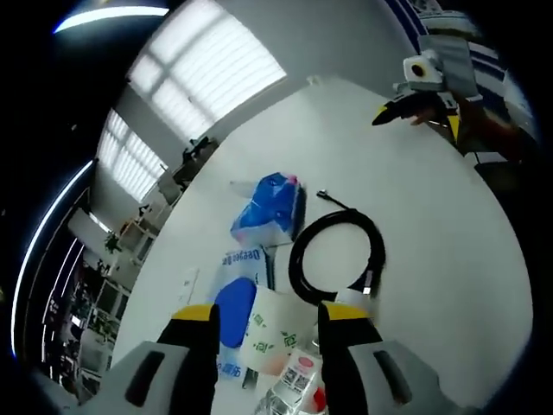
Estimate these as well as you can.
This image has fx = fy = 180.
Is the spot at (238, 85) nearer the camera than the spot at (270, 367), or is it the reverse? Answer in JSON.
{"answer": "spot at (270, 367)"}
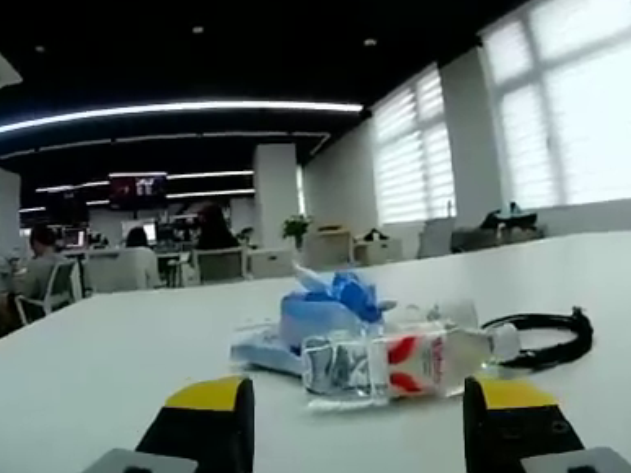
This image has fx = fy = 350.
Is the spot at (503, 393) nearer the camera than the spot at (326, 209), or is it the reverse? Answer in JSON.
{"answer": "spot at (503, 393)"}
